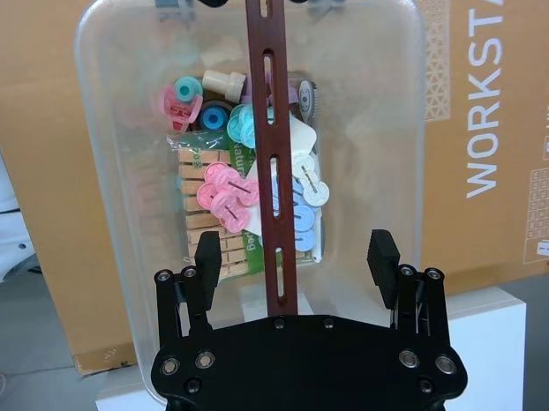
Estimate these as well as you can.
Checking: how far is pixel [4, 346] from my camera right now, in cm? 86.4 cm.
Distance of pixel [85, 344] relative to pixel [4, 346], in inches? 27.8 in.
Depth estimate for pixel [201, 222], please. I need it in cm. 33.9 cm.
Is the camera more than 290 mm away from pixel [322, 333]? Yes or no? No.
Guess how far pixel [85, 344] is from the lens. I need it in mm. 380 mm.
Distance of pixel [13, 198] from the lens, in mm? 454 mm.
